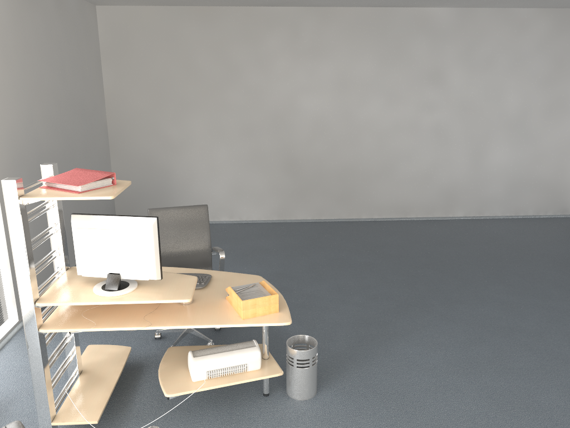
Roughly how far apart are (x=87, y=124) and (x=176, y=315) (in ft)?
13.3

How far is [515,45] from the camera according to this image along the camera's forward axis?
272 inches

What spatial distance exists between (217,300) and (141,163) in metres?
4.48

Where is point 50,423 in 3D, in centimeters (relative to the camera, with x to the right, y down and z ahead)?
(-136, 121, 286)

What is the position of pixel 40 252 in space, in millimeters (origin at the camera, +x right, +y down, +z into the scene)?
(-2328, 369, 4709)

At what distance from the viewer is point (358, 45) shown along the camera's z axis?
6789mm

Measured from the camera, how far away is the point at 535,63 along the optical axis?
6.99m

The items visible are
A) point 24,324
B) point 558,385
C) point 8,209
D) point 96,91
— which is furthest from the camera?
point 96,91

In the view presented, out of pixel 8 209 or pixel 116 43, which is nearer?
pixel 8 209

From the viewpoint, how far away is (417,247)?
20.5 ft

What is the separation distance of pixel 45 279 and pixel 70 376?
183 centimetres

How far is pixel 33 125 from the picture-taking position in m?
4.60

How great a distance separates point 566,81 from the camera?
7.08 metres

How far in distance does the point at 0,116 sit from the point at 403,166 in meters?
5.21

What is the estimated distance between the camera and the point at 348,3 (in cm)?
635

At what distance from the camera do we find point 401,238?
21.7ft

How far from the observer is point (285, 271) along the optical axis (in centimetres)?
546

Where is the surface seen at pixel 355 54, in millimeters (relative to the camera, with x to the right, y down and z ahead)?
(973, -2195, 6820)

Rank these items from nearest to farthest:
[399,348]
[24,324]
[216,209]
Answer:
[24,324] < [399,348] < [216,209]

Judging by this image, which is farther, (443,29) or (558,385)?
(443,29)

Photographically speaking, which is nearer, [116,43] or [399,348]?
[399,348]

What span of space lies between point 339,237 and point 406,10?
3.21m

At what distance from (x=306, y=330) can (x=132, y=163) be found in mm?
4073
